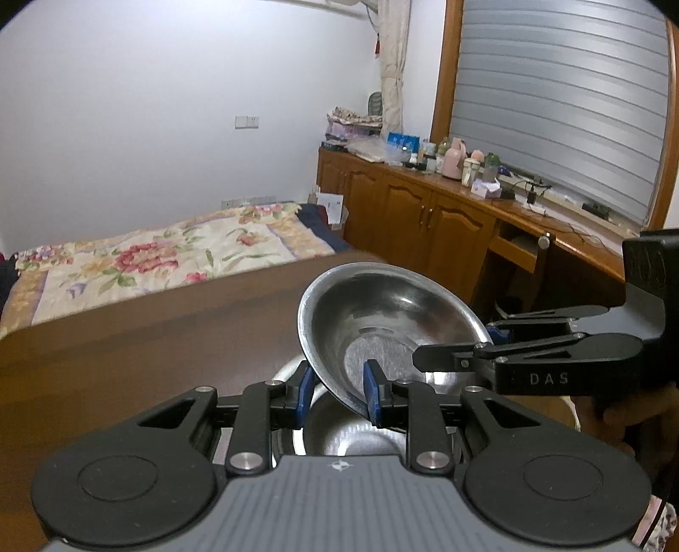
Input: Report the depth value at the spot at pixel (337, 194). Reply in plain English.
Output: From the lens, the spot at pixel (337, 194) is about 2.23 m away.
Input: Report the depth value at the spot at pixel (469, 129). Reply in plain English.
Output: From the lens, the spot at pixel (469, 129) is about 1.72 m away.
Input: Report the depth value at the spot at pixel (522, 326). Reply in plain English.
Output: From the lens, the spot at pixel (522, 326) is about 0.21 m away.
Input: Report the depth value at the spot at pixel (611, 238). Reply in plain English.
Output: From the lens, the spot at pixel (611, 238) is about 1.10 m away.
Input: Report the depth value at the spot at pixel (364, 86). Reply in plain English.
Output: From the lens, the spot at pixel (364, 86) is about 2.18 m away.
